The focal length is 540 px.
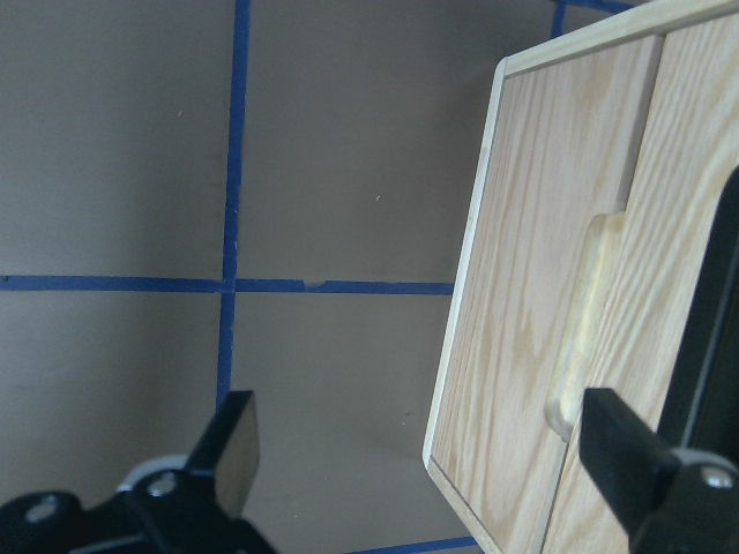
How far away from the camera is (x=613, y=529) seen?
10.26 inches

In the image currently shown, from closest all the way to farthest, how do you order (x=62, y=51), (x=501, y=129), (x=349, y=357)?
(x=62, y=51)
(x=501, y=129)
(x=349, y=357)

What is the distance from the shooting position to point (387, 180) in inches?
16.05

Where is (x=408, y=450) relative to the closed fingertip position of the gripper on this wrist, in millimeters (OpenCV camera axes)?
(13, 111, 302)

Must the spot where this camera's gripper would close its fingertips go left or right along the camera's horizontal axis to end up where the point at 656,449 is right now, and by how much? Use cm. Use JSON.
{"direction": "right", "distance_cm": 4.7}

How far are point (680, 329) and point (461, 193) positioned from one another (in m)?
0.220

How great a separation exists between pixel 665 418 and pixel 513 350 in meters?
0.154

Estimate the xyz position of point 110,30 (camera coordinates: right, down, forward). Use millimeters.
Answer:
(-168, -153, 336)

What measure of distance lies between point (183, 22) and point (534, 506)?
0.370m

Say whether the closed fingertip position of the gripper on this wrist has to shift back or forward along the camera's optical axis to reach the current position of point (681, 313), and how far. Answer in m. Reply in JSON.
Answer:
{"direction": "forward", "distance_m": 0.080}

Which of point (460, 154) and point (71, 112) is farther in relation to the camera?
point (460, 154)

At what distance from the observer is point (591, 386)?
0.285 m

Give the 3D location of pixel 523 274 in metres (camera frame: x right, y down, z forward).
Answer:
(0.094, -0.001, 0.352)

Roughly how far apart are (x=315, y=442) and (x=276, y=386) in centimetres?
6.0

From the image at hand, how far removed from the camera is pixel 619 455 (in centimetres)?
12.2

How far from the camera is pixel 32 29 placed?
325mm

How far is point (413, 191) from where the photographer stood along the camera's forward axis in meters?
0.415

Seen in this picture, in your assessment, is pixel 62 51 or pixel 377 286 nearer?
pixel 62 51

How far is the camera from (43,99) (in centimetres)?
33.3

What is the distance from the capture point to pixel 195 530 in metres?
0.084

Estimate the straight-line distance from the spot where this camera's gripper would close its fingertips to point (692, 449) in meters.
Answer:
0.107

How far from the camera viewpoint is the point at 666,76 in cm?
25.9

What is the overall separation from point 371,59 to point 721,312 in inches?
11.37

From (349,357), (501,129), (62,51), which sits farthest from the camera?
(349,357)

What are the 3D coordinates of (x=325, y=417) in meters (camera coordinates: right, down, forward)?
(-0.043, 0.114, 0.432)

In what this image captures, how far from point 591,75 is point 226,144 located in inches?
9.26

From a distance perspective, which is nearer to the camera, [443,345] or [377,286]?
[377,286]
